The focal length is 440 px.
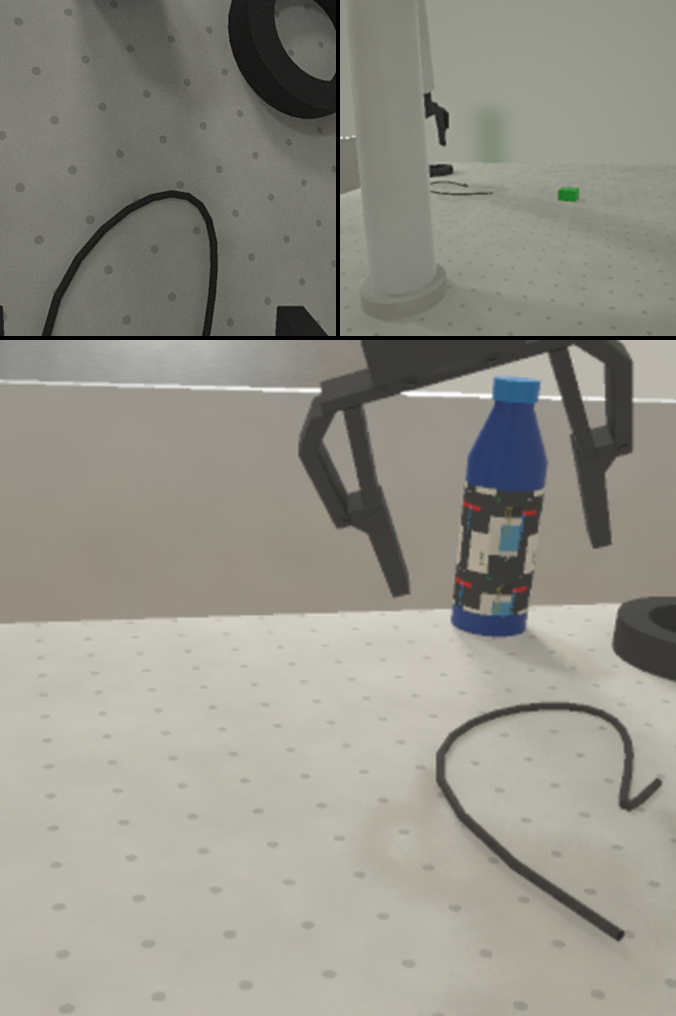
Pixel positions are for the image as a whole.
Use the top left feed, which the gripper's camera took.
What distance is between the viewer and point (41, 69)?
24.0 cm

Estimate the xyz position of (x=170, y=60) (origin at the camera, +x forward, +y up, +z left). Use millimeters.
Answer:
(272, 67, -1)

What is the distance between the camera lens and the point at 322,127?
313 mm

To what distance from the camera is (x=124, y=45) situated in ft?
0.858

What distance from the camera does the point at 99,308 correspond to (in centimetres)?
23.4

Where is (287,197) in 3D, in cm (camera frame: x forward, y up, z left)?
(29.2, -1.9, -7.9)

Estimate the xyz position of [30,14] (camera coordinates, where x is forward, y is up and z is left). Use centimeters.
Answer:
(24.2, 8.6, 7.7)

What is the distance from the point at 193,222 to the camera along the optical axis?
0.263 m

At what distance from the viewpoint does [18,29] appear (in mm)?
238

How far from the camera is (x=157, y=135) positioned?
262 mm

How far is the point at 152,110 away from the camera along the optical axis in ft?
0.863

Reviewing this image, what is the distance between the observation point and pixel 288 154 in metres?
0.298
